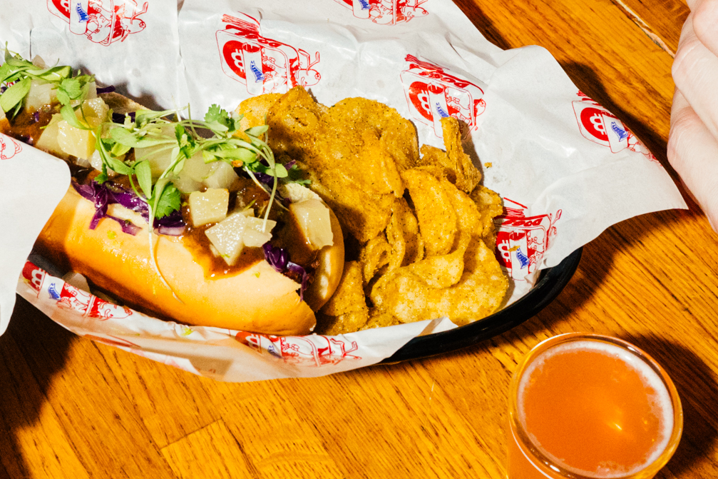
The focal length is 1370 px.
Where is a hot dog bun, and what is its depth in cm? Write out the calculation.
Location: (175, 273)
Edges: (44, 229), (314, 325)
Size in pixels = sqrt((314 - 44)^2 + (325 - 229)^2) = 287 px
Real size: about 9.5 cm
Distance = focal length * real size / size in pixels = 1370 * 9.5 / 287 = 45.3 cm
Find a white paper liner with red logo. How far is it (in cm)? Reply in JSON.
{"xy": [287, 23], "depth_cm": 54.2}
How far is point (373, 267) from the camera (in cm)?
47.7
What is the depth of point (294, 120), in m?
0.51
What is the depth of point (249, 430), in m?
0.46
